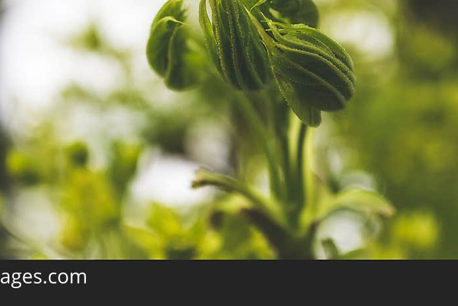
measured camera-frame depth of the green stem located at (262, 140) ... 10.0 inches
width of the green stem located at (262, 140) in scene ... 0.1 inches
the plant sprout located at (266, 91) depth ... 9.6 inches
